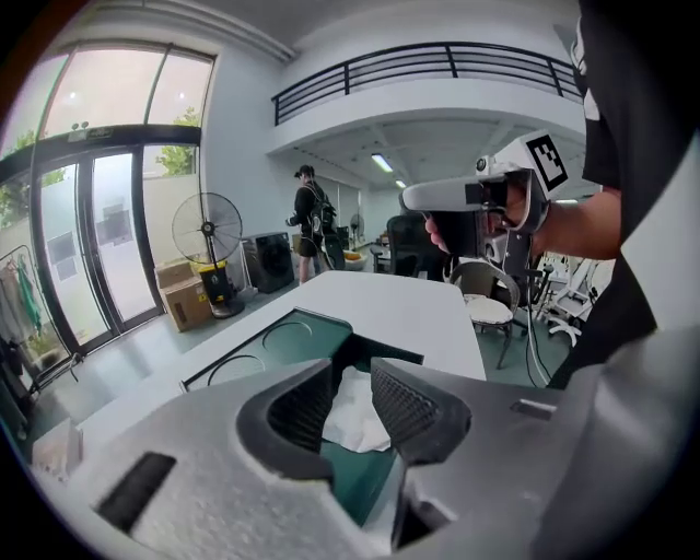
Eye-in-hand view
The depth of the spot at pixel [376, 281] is 67 cm.
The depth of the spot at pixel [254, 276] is 229 cm.
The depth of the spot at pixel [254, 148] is 227 cm.
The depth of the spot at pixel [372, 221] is 669 cm.
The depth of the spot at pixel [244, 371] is 20 cm.
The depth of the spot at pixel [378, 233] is 704 cm.
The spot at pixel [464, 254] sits 19 cm from the camera.
